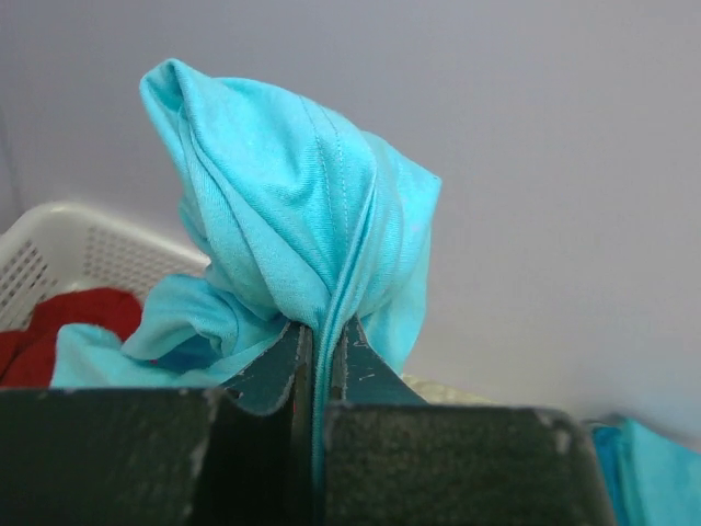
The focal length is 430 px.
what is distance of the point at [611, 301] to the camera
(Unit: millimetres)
about 436 millimetres
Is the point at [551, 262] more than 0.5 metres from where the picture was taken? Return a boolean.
false
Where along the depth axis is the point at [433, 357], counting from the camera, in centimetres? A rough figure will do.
about 59 centimetres
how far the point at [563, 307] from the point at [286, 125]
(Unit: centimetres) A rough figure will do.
about 42 centimetres
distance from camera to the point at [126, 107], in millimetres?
about 321 millimetres
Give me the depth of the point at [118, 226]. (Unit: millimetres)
about 445 millimetres
